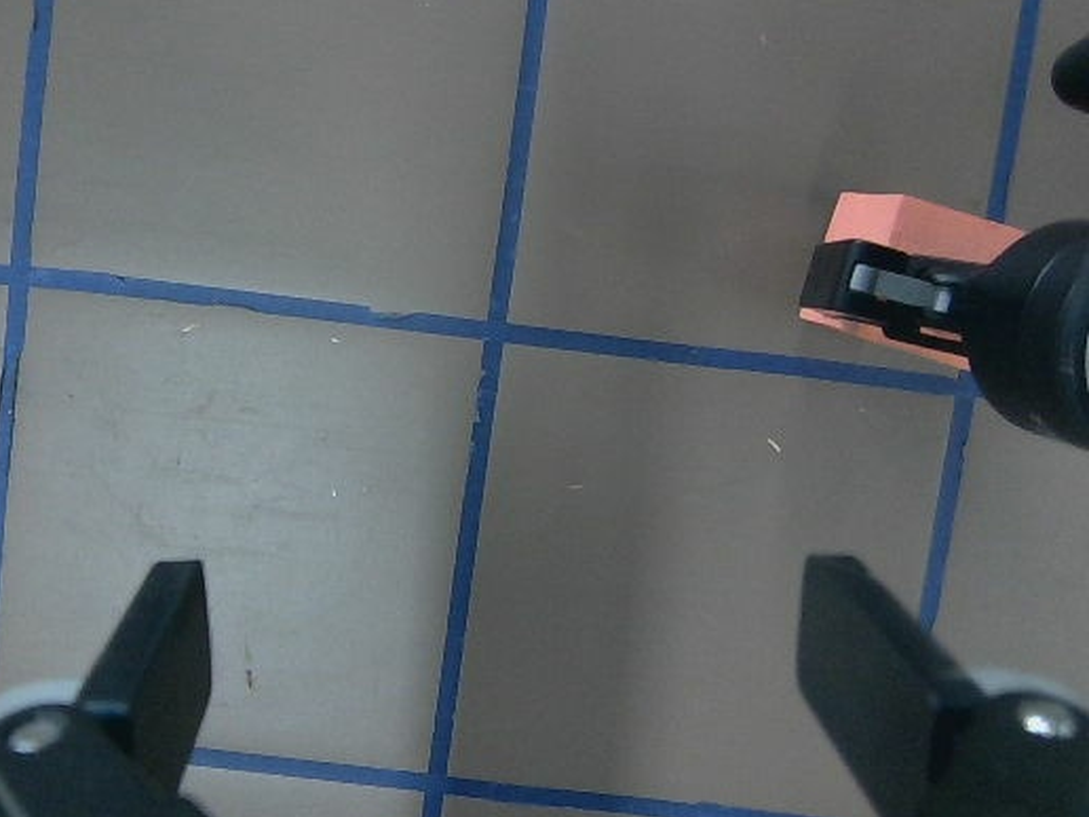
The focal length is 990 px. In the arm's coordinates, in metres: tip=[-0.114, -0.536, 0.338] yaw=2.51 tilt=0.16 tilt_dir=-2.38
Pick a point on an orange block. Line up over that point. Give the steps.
Orange block: pixel (912, 226)
Where the gripper would land: (452, 383)
Gap right in the picture ≈ 0.198 m
Gap up in the picture ≈ 0.071 m
Picture right, in the arm's axes = (cos(yaw), sin(yaw)) = (cos(2.51), sin(2.51)) = (-0.807, 0.590)
Picture up, in the arm's axes = (-sin(yaw), cos(yaw)) = (-0.590, -0.807)
Move = gap right × picture right + gap up × picture up = 0.198 × (-0.807, 0.590) + 0.071 × (-0.590, -0.807) = (-0.202, 0.060) m
New position = tip + move = (-0.114, -0.536) + (-0.202, 0.060) = (-0.316, -0.476) m
Distance to move = √((-0.202)² + 0.060²) = 0.211 m
Already lined up (within 0.02 m)? 0.211 ≥ 0.02, so no
